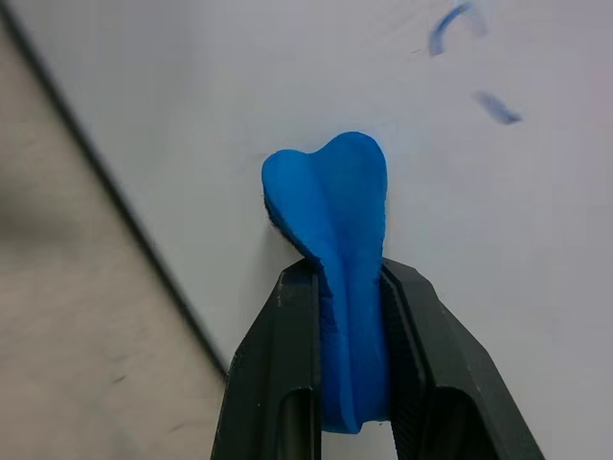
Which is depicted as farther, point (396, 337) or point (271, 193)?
point (271, 193)

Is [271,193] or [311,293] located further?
[271,193]

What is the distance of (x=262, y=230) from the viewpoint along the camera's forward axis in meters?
0.12

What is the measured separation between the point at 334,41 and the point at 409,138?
0.04 m

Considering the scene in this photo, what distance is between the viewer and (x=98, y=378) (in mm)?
123

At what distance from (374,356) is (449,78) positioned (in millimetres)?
77

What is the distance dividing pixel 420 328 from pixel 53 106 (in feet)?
0.48

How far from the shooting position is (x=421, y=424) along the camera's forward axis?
63 mm

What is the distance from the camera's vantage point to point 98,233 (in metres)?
0.14

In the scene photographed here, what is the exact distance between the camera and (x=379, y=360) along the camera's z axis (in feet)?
0.25

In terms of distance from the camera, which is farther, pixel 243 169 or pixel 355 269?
pixel 243 169

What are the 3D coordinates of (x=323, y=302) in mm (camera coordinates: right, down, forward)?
(5, 16, 83)

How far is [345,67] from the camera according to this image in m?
0.11

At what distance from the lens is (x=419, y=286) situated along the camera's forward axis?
7.8 centimetres

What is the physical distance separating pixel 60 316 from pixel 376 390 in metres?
0.11

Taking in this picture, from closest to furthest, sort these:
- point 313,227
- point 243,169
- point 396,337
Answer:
1. point 396,337
2. point 313,227
3. point 243,169

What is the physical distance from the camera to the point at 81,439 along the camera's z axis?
112 mm

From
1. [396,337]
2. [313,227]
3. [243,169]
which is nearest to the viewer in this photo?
[396,337]

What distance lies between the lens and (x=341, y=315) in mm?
81

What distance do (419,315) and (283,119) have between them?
0.07m

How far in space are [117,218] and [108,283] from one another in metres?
0.02

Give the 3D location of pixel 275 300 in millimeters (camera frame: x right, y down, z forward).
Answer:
(-5, 14, 75)

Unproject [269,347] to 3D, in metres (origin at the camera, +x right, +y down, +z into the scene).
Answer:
(-0.006, 0.021, 0.067)
